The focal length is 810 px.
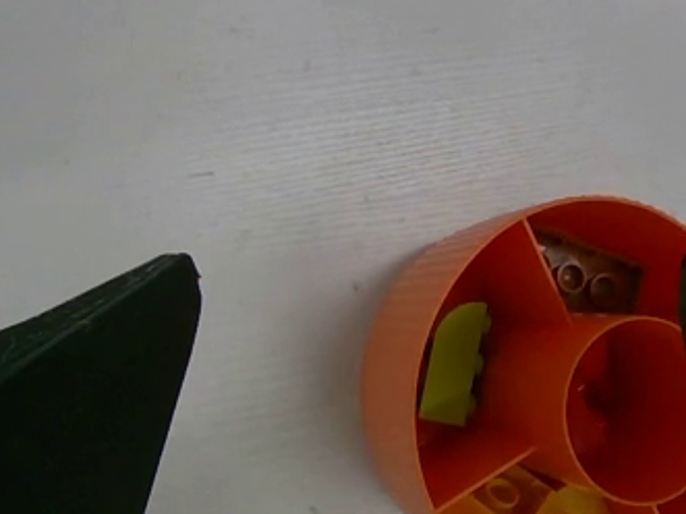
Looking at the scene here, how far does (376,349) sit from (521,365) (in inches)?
2.37

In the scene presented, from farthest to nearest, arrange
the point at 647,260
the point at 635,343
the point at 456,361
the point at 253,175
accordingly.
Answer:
the point at 253,175 → the point at 647,260 → the point at 456,361 → the point at 635,343

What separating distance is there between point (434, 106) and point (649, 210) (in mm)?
122

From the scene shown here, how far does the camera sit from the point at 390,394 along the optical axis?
0.955 feet

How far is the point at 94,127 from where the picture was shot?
342 mm

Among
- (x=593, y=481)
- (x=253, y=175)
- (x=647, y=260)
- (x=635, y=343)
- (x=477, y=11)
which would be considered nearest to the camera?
(x=593, y=481)

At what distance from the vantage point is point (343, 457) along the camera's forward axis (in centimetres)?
35.8

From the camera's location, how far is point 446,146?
0.377 meters

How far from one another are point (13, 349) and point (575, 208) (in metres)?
0.234

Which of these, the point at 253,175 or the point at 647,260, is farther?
the point at 253,175

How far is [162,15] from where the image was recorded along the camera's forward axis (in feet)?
1.147

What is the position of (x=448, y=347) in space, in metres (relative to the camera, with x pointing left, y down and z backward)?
(-0.040, 0.034, -0.308)

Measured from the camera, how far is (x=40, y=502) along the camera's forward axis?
0.346ft

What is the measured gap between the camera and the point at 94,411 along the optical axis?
0.118 meters

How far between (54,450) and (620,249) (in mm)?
276

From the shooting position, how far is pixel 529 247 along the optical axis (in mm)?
284

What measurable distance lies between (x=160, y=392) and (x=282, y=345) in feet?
0.701

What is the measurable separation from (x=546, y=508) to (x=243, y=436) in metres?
0.126

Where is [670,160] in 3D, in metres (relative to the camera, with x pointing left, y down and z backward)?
(-0.173, -0.050, -0.407)

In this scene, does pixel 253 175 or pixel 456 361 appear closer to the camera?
pixel 456 361

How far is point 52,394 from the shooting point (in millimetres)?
107

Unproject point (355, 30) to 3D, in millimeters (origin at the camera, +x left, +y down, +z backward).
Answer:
(-6, -105, -370)

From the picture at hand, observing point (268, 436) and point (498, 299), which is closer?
point (498, 299)
